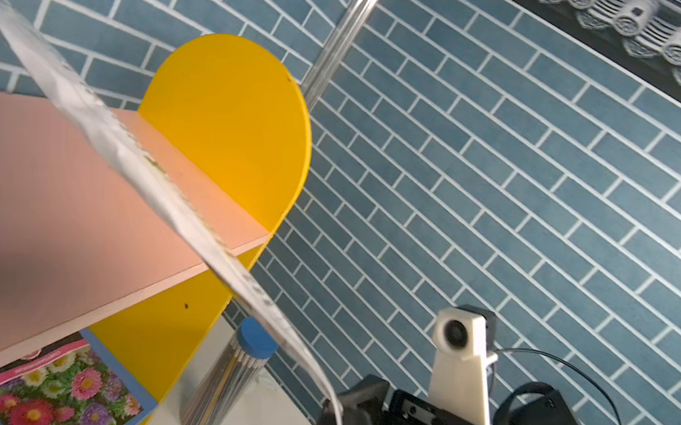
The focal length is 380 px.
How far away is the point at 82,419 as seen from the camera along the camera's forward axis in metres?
0.404

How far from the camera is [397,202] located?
74.5cm

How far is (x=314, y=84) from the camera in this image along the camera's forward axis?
0.776m

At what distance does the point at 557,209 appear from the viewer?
63.6cm

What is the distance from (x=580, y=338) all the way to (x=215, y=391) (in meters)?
0.597

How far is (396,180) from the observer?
0.742 metres

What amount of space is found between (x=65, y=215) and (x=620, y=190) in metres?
0.717

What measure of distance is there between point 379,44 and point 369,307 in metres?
0.497

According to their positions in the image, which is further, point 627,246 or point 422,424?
point 627,246

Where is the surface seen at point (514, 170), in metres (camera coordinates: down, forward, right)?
(-0.068, 0.659, 0.305)

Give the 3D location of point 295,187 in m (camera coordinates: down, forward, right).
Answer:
(-0.023, 0.380, -0.046)

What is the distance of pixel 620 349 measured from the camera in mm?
613

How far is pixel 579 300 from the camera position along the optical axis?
24.89 inches

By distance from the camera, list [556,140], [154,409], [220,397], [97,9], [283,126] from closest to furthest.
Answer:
1. [283,126]
2. [97,9]
3. [154,409]
4. [220,397]
5. [556,140]

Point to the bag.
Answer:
(141, 169)

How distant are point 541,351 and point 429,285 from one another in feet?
0.700

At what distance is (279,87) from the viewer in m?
0.365

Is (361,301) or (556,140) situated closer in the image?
(556,140)
